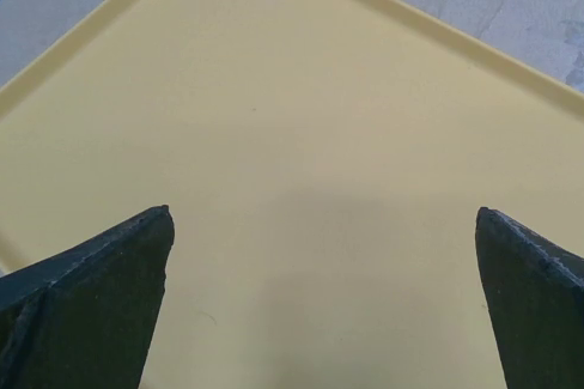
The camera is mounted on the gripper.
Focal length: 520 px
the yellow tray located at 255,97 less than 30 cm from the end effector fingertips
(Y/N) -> Y.
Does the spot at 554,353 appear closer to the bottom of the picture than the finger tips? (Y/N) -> Y.
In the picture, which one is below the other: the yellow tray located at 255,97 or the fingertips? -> The fingertips.
